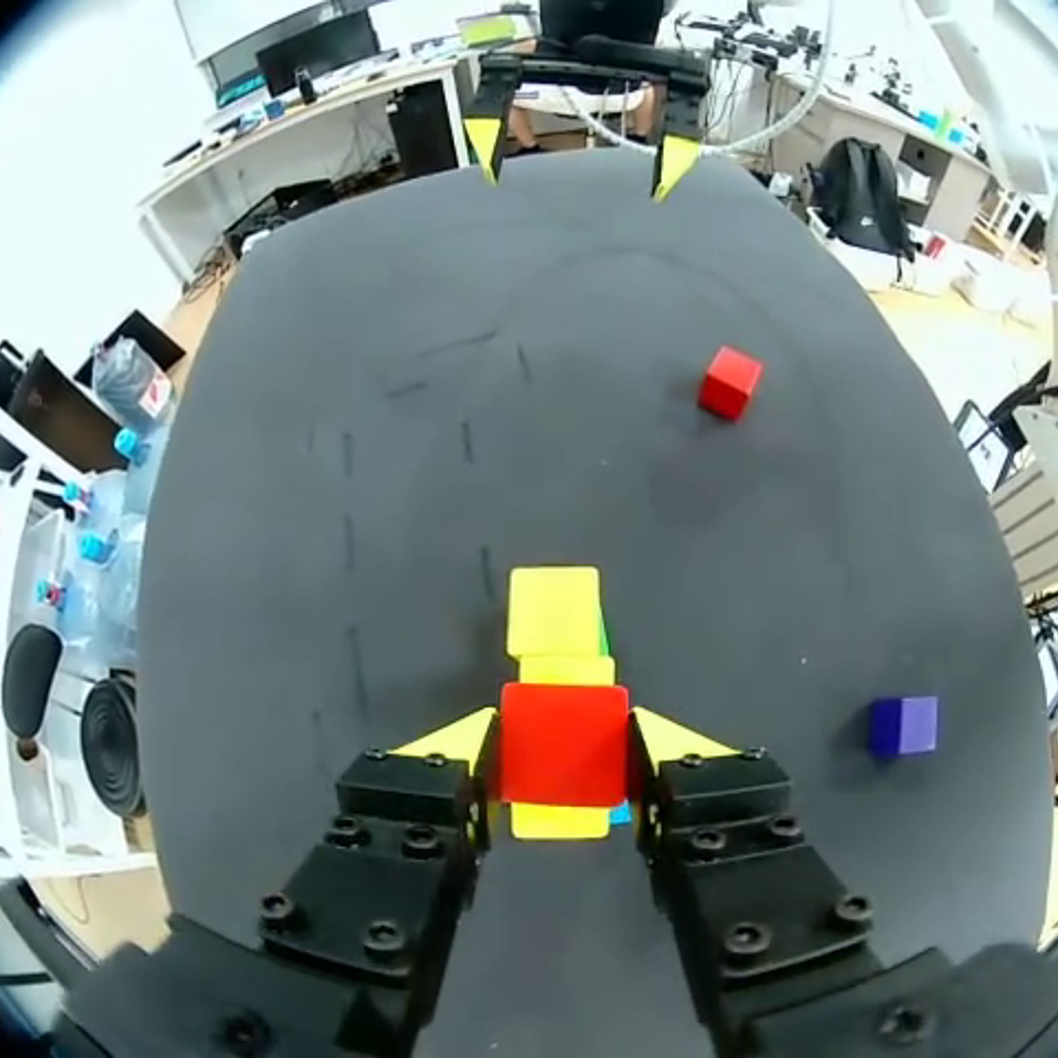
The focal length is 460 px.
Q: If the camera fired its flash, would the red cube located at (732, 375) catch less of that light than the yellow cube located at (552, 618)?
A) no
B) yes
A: B
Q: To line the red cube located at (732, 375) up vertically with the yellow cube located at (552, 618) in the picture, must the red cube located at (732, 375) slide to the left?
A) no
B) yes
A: B
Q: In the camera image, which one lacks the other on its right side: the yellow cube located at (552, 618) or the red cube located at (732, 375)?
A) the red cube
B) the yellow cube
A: A
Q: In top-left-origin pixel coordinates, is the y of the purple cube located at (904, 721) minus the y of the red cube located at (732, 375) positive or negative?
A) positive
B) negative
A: A
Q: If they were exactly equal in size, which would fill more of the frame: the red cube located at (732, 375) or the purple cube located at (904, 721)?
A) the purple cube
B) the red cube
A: A
